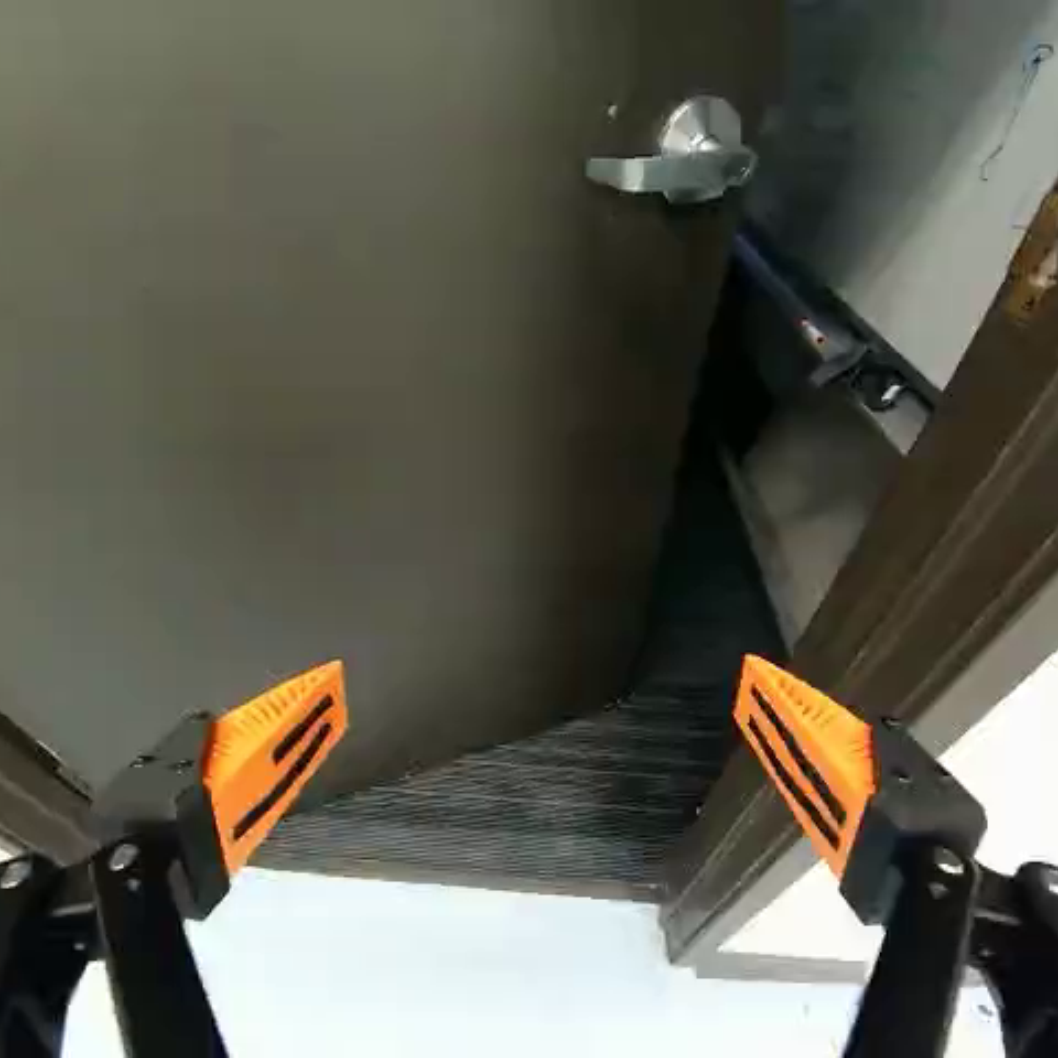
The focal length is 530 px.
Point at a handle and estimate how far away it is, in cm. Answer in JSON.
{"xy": [691, 159], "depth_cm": 44.0}
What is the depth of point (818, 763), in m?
0.134
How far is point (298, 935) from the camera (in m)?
0.815
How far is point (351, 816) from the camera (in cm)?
99.4
